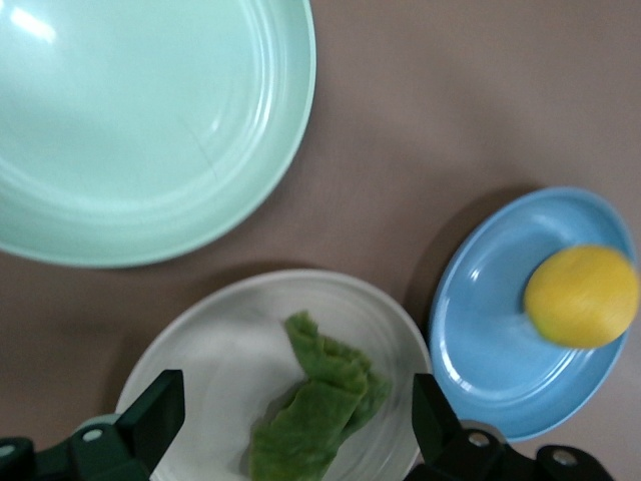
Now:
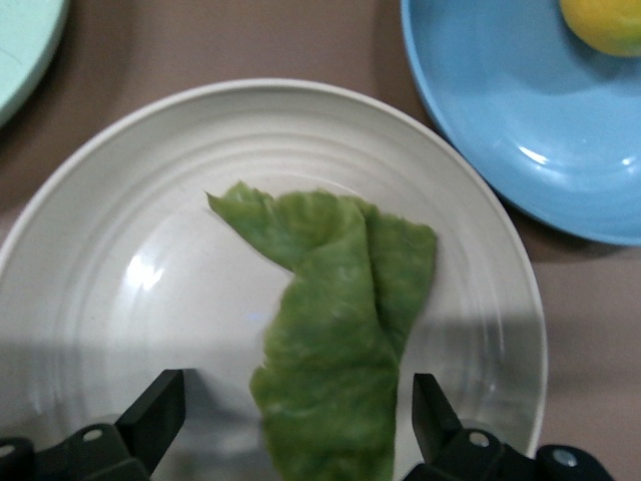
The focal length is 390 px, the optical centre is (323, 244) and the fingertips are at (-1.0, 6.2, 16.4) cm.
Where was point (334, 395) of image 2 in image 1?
[298, 456]
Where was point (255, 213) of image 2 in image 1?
[308, 343]
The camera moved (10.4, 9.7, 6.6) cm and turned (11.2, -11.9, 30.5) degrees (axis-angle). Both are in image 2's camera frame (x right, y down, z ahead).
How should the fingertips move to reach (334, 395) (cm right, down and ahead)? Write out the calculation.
In image 1: (298, 456)
Lens distortion: small
Corrected for the turn = (298, 456) rotated by (-11.2, 11.9, -30.5) degrees = (533, 533)
Disparity in x = 533 - 334 = 199 px
Pixels from centre = 533 - 323 = 210 px
Depth = (focal length · move right - pixels from centre · move ahead) / disparity = (390 · 10.4 - 210 · 6.6) / 199 = (4056 - 1386) / 199 = 2670 / 199 = 13.4 cm
Right of the camera = (x - centre x) · depth / focal length = (334 - 323) · 13.4 / 390 = 0.4 cm
Down from the camera = (y - centre y) · depth / focal length = (395 - 244) · 13.4 / 390 = 5.2 cm
From the fingertips = (right, down, depth) - fingertips = (0.4, 5.2, 13.4) - (-1.0, 6.2, 16.4) = (1.4, -1.0, -3.0) cm
Between the fingers? maybe
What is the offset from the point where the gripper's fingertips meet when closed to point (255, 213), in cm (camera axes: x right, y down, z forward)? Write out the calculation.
In image 1: (308, 343)
Lens distortion: small
Corrected for the turn = (308, 343) rotated by (-11.2, 11.9, -30.5) degrees = (467, 401)
Disparity in x = 467 - 255 = 212 px
Pixels from centre = 467 - 323 = 144 px
Depth = (focal length · move right - pixels from centre · move ahead) / disparity = (390 · 10.4 - 144 · 6.6) / 212 = (4056 - 950.4) / 212 = 3105.6 / 212 = 14.6 cm
Right of the camera = (x - centre x) · depth / focal length = (255 - 323) · 14.6 / 390 = -2.5 cm
Down from the camera = (y - centre y) · depth / focal length = (213 - 244) · 14.6 / 390 = -1.2 cm
From the fingertips = (right, down, depth) - fingertips = (-2.5, -1.2, 14.6) - (-1.0, 6.2, 16.4) = (-1.5, -7.4, -1.8) cm
Between the fingers? no
